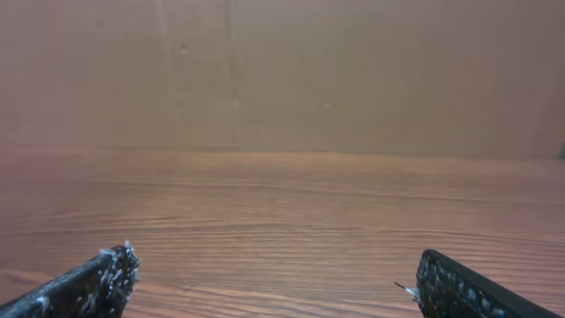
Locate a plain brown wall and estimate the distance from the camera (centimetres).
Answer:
(x=282, y=71), 57.6 centimeters
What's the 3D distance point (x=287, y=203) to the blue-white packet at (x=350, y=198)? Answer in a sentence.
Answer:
I can't answer that: there isn't a blue-white packet in the photo.
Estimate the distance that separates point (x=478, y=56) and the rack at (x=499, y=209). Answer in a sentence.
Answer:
I can't find the rack in this picture.
